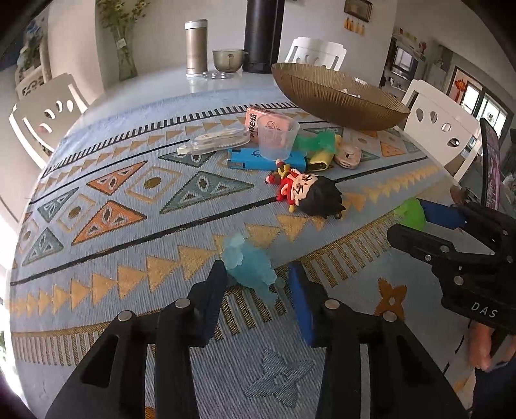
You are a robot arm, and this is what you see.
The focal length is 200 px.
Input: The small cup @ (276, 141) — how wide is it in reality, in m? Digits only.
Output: 0.034
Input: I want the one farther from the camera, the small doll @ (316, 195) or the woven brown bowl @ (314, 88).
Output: woven brown bowl
